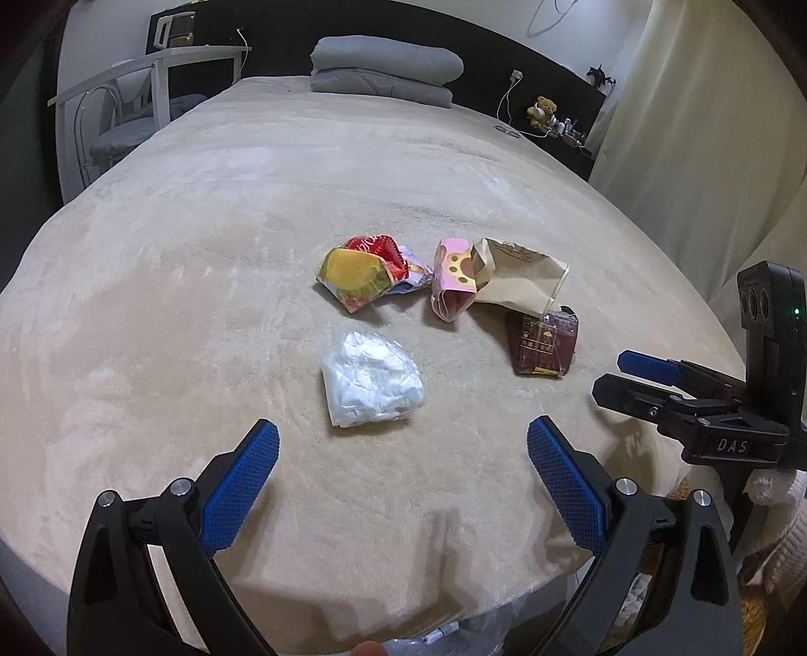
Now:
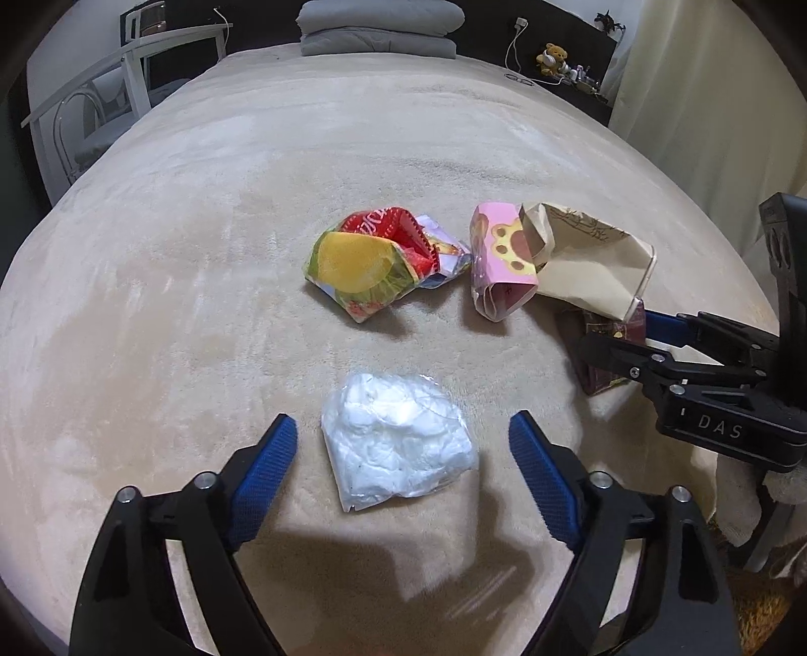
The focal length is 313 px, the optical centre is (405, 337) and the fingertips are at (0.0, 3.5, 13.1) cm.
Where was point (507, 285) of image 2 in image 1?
[455, 293]
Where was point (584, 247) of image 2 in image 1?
[515, 267]
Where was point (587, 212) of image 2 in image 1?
[520, 243]
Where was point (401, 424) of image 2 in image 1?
[376, 358]
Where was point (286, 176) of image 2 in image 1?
[303, 206]
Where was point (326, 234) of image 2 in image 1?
[334, 249]
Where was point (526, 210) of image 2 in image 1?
[474, 243]
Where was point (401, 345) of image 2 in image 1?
[379, 330]
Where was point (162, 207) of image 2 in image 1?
[202, 212]
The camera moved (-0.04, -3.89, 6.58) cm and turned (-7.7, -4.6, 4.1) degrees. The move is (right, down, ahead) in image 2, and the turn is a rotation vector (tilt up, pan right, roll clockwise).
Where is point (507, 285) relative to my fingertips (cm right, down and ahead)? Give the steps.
In image 1: (455, 293)
Lens distortion: small
With the camera's turn undone = (455, 293) rotated by (7.7, 4.6, -4.1) degrees = (478, 243)
Parallax in y = 243 - 285 = -42 px
Pixels from centre = 243 - 337 = -94 px
Depth = (focal length * move down - pixels from centre * move ahead) / parallax = (313 * (-3.89) - (-94) * 6.58) / (-42) = (-1217.57 - (-618.52)) / (-42) = -599.05 / (-42) = 14.3 cm
Right of the camera ~ 4.9 cm
Down from the camera ~ -2.5 cm
From the fingertips = (right, down, depth) - fingertips = (4.9, -2.5, 14.3) - (0.0, 3.5, 13.1) = (4.9, -6.0, 1.2) cm
Between the fingers? no
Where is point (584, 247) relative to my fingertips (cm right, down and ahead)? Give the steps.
In image 1: (515, 267)
Lens distortion: too large to triangulate
Depth by eye ~ 15.1 cm
Right of the camera ~ 10.2 cm
Down from the camera ~ -5.1 cm
From the fingertips = (right, down, depth) - fingertips = (10.2, -5.1, 15.1) - (0.0, 3.5, 13.1) = (10.2, -8.6, 2.0) cm
Between the fingers? no
